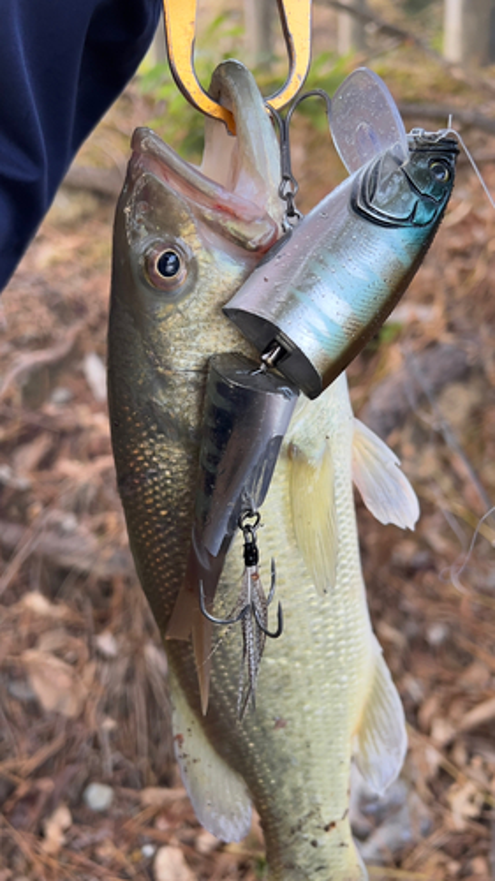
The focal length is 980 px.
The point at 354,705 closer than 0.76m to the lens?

Yes.

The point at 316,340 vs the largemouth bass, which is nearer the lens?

The point at 316,340, by the look of it.

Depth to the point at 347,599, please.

The camera is 0.303m from the point at 347,599.

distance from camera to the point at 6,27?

0.247m.

